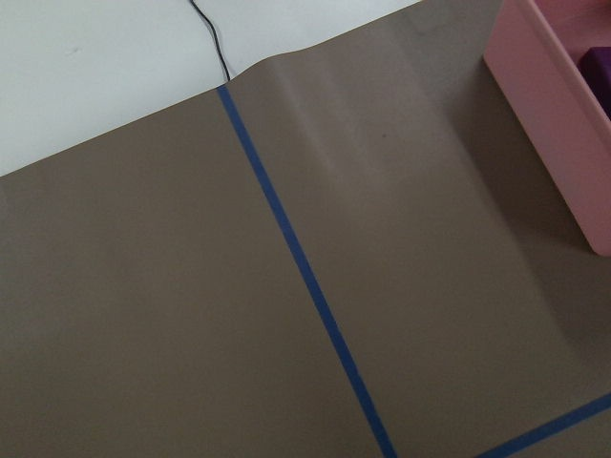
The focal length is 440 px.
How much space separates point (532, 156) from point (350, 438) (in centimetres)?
29.6

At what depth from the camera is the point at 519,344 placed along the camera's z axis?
0.37 metres

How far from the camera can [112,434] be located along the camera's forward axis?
37.1cm

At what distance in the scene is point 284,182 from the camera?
411 mm

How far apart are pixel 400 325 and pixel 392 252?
6.4 centimetres

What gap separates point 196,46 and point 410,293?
413mm

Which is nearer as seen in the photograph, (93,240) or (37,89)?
(93,240)

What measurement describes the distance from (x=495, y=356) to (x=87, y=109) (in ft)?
1.71

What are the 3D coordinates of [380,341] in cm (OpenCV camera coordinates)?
(6.3, 9.3, 37.7)

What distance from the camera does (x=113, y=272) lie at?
401mm

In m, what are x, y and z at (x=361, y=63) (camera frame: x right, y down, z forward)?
(0.054, -0.164, 0.434)

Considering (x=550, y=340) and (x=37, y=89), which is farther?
(x=37, y=89)

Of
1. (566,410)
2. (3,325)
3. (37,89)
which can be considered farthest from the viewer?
(37,89)

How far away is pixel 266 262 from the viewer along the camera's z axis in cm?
39.6

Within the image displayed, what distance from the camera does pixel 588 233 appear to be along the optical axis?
381mm

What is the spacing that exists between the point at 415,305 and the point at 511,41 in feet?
0.81

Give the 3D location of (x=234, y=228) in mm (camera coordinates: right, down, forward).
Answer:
(-65, -3, 405)

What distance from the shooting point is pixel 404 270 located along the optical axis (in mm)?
389

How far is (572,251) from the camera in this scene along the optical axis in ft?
1.26

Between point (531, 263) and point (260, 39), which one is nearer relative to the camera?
point (531, 263)

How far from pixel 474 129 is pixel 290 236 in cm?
19.8

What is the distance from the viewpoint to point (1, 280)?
0.41 metres

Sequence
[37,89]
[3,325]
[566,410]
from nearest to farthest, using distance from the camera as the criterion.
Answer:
1. [566,410]
2. [3,325]
3. [37,89]
